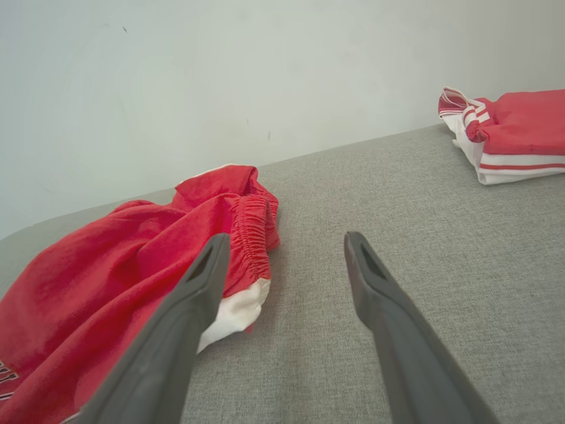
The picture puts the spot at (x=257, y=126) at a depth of 606 mm.
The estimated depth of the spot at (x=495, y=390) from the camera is 120 mm.
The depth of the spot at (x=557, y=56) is 477 mm.
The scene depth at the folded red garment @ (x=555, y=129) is 225 mm.
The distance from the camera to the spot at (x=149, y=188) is 704 mm.
